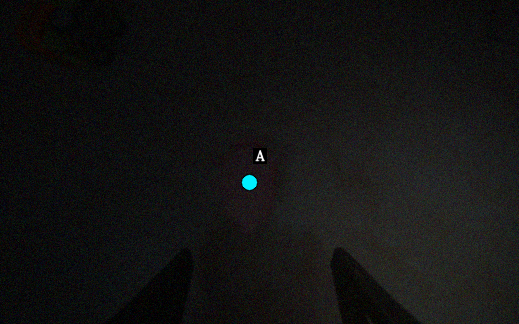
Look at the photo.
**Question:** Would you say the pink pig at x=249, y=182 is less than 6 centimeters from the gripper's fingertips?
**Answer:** yes

